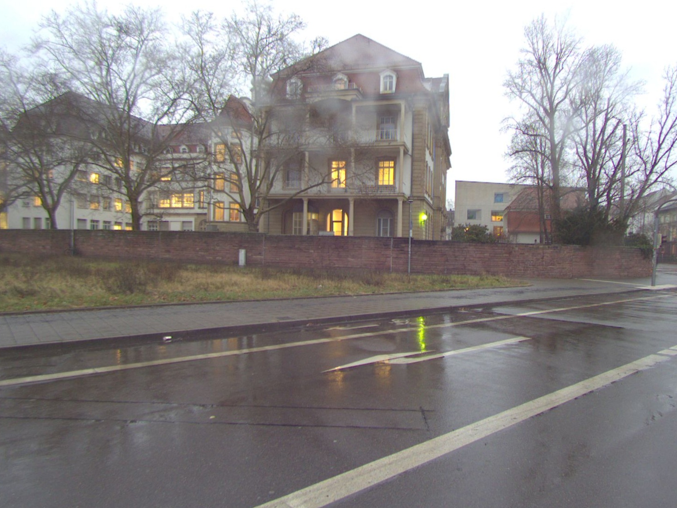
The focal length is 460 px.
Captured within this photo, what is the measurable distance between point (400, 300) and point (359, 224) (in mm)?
30304

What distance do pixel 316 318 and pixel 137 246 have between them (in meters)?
30.8

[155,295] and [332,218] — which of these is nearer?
[155,295]

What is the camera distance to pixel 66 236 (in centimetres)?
4037

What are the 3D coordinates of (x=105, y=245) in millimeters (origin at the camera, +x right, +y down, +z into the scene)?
(-19271, -657, 38353)

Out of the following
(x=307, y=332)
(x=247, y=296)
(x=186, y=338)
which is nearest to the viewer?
(x=186, y=338)

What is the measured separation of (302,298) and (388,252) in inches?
703

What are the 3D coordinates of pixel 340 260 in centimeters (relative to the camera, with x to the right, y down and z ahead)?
(16, 42, 3139)

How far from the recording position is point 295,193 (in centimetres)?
4272

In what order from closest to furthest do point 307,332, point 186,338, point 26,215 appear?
1. point 186,338
2. point 307,332
3. point 26,215

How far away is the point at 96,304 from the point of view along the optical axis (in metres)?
10.4

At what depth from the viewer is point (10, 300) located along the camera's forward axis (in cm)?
1006

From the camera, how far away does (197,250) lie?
34829 mm

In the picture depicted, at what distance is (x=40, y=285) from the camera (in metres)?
11.3

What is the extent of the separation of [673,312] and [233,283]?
13.4 m

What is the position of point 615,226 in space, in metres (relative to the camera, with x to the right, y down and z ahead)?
(19.26, -1.81, 31.75)

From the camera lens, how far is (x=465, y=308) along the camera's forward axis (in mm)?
13731

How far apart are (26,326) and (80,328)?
0.94 m

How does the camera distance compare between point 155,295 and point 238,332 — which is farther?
point 155,295

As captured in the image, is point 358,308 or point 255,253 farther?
point 255,253

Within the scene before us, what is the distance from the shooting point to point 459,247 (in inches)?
1197

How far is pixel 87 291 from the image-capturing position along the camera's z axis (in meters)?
11.8

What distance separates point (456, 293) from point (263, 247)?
18967mm
